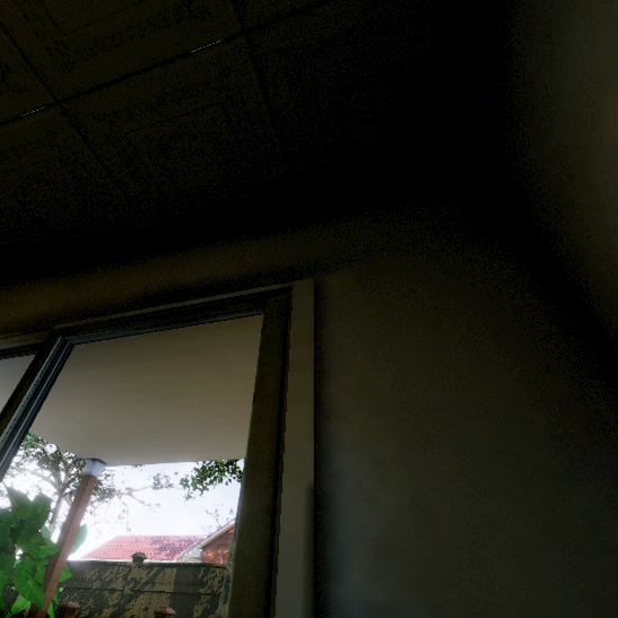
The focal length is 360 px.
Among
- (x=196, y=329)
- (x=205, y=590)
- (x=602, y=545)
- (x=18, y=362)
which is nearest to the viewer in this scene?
(x=602, y=545)

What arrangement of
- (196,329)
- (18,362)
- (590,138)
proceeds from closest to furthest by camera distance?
1. (590,138)
2. (196,329)
3. (18,362)

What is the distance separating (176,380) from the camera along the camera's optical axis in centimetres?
313

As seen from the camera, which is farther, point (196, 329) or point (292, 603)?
point (196, 329)

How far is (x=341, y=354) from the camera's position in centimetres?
139

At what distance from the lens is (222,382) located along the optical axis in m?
3.14

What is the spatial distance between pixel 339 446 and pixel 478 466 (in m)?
0.39

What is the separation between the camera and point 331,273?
1.68m

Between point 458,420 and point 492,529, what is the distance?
28cm

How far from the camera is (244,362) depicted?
114 inches

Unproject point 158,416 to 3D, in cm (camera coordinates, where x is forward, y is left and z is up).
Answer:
(372, 156, -110)

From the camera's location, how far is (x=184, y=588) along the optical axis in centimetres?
874

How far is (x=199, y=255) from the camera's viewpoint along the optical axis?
81.1 inches

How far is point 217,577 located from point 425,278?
10016 mm

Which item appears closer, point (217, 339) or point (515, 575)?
point (515, 575)

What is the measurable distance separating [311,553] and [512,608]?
46 centimetres

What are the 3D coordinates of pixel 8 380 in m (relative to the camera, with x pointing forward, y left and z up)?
(3.19, 2.76, -0.65)

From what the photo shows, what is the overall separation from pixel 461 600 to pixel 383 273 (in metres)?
1.08

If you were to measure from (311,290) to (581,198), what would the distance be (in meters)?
0.97

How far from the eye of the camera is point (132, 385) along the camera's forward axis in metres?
3.23

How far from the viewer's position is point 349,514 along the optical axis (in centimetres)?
106

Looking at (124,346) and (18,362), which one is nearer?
(124,346)

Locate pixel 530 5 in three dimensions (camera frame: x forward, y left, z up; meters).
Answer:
(1.16, -0.71, 0.99)
